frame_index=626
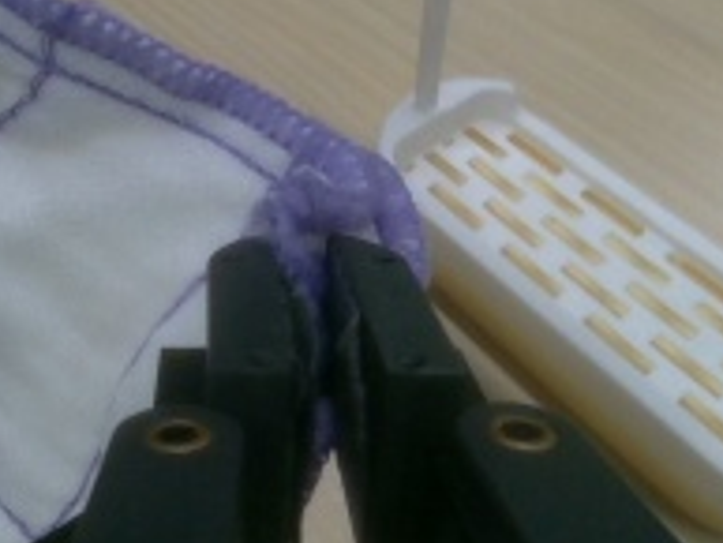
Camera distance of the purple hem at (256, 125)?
It's 4.2 inches away.
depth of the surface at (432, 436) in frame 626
Estimated at 3.0 inches.
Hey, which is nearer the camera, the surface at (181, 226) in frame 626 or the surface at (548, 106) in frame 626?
Pretty sure it's the surface at (181, 226) in frame 626.
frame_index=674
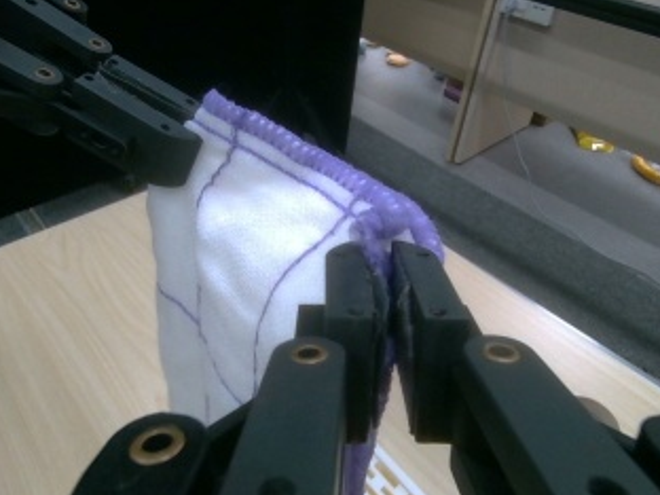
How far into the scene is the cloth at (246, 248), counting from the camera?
Estimated at 5.4 inches.
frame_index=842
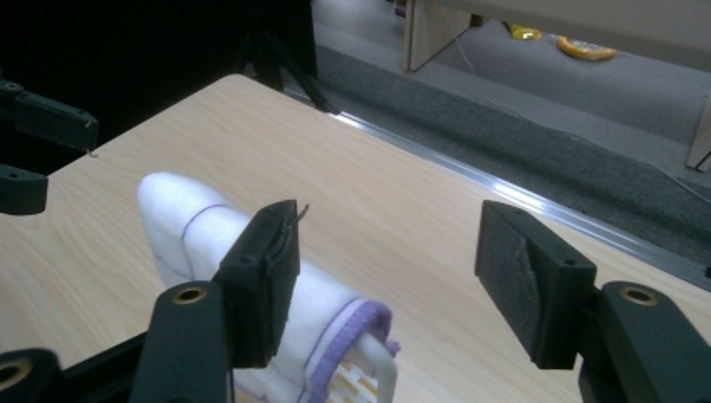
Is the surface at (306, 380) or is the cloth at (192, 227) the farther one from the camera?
My answer is the cloth at (192, 227).
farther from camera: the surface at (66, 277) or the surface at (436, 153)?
The surface at (436, 153) is the more distant one.
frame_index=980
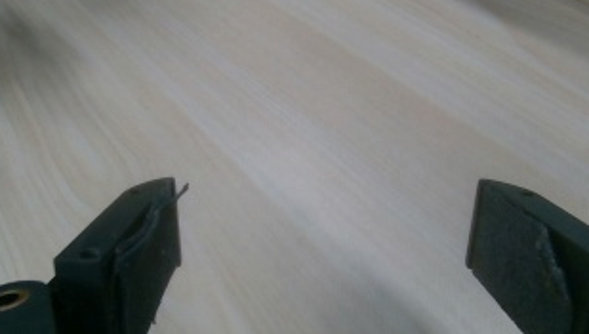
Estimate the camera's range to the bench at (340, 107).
It's roughly 7.3 inches from the lens.
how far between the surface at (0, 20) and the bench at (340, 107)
I'd say 9.2 inches.
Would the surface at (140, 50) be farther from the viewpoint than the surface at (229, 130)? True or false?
true
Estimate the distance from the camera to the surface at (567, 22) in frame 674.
Estimated at 52.6 inches.
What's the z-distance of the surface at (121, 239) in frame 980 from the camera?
Close to 2.7 inches.
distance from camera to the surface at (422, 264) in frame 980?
Looks like 5.6 inches.
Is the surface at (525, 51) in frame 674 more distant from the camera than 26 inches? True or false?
true
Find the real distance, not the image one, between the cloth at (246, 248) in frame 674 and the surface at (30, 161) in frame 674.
The distance is about 59.3 inches.
